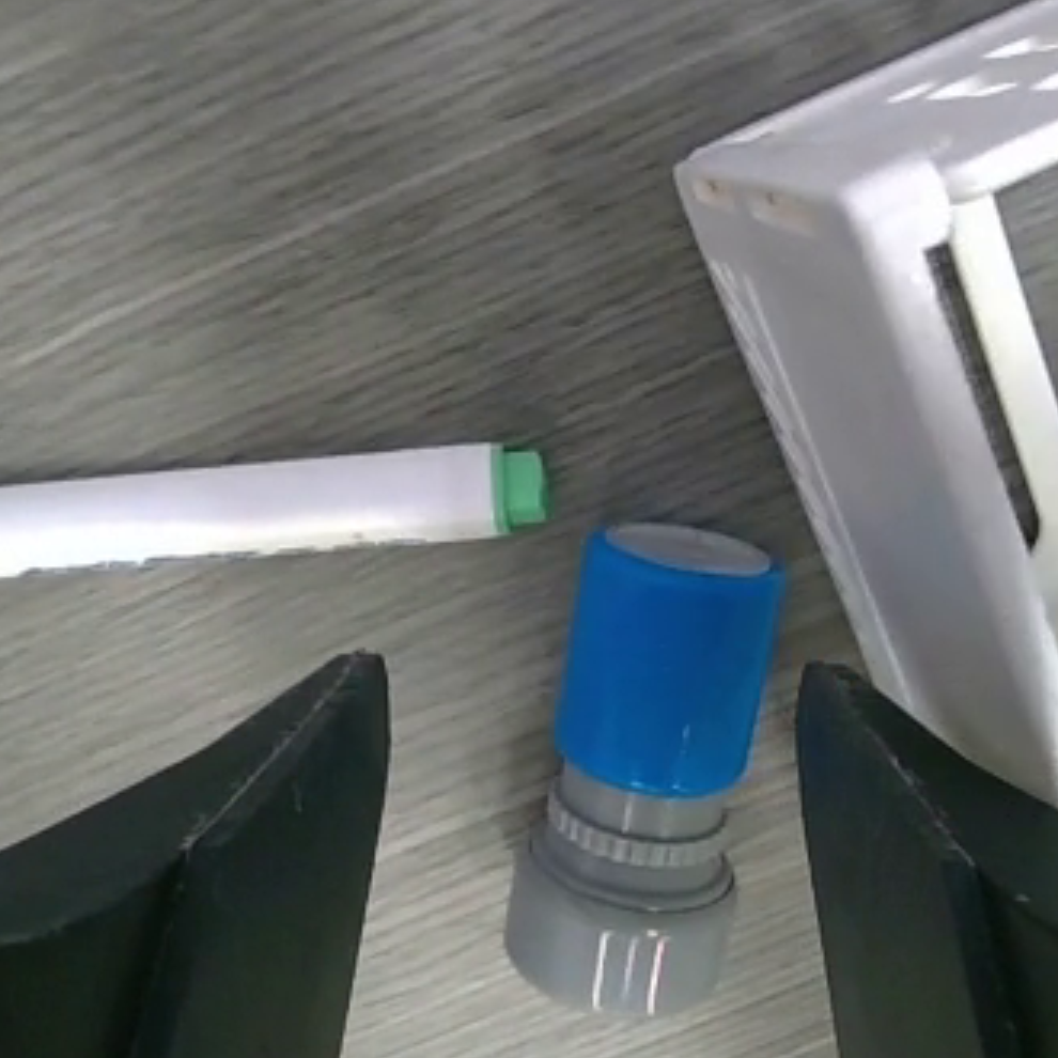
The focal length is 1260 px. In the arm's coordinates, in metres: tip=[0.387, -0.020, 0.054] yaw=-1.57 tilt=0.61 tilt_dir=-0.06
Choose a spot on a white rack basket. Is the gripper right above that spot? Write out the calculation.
White rack basket: at (822, 209)
Spot straight below the gripper: (584, 646)
Offset right in the image ≈ 0.015 m
Offset up in the image ≈ 0.057 m
Image right, in the arm's axes = (cos(yaw), sin(yaw)) = (cos(-1.57), sin(-1.57)) = (0.001, -1.000)
Image up, in the arm's axes = (-sin(yaw), cos(yaw)) = (1.000, 0.001)
Move = offset right · image right + offset up · image up = 0.015 · (0.001, -1.000) + 0.057 · (1.000, 0.001) = (0.057, -0.015) m
New position = tip + move = (0.387, -0.020) + (0.057, -0.015) = (0.444, -0.035) m
Distance to move = √(0.057² + (-0.015)²) = 0.059 m
Lined up (within 0.02 m)? 0.059 ≥ 0.02, so no
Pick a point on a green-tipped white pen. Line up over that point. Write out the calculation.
Green-tipped white pen: at (466, 488)
Spot straight below the gripper: (584, 646)
Offset right in the image ≈ -0.016 m
Offset up in the image ≈ 0.019 m
Image right, in the arm's axes = (cos(yaw), sin(yaw)) = (cos(-1.57), sin(-1.57)) = (0.001, -1.000)
Image up, in the arm's axes = (-sin(yaw), cos(yaw)) = (1.000, 0.001)
Move = offset right · image right + offset up · image up = -0.016 · (0.001, -1.000) + 0.019 · (1.000, 0.001) = (0.019, 0.016) m
New position = tip + move = (0.387, -0.020) + (0.019, 0.016) = (0.406, -0.004) m
Distance to move = √(0.019² + 0.016²) = 0.025 m
Lined up already (within 0.02 m)? 0.025 ≥ 0.02, so no
